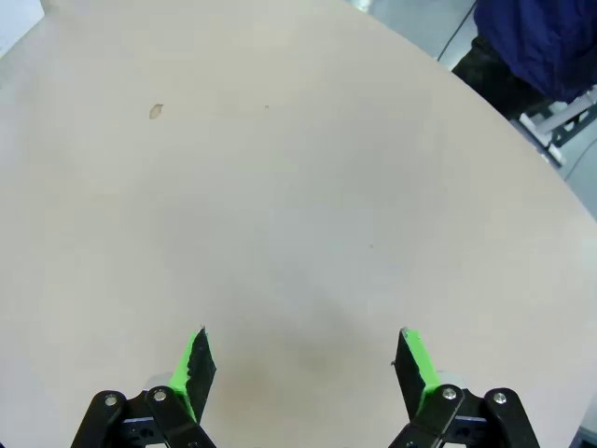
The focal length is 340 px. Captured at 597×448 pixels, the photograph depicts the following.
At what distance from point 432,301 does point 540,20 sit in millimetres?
472

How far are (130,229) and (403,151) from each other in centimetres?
23.9

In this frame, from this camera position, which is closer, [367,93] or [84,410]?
[84,410]

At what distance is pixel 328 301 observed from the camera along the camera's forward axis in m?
0.25

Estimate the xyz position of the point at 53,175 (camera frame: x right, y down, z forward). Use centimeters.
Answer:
(-22.0, -5.2, 23.9)

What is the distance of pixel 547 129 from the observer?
1.09m

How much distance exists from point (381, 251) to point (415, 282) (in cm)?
3.9

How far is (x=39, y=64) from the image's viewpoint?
0.25 m

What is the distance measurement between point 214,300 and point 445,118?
27.0 centimetres

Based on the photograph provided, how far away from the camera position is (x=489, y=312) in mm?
271

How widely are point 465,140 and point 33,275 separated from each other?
0.42 m

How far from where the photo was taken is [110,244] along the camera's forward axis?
23.8 centimetres

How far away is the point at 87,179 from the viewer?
24.4 cm

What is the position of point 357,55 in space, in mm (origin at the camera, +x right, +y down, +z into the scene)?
(54, -176, 300)

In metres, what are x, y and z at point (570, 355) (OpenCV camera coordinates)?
(0.299, 0.136, 0.276)

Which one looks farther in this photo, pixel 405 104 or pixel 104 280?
pixel 405 104

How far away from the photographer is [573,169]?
1.14m

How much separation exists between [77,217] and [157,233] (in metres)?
0.07

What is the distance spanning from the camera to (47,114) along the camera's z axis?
24.7cm

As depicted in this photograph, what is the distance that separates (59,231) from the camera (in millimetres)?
233

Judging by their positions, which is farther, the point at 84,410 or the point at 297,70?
the point at 297,70
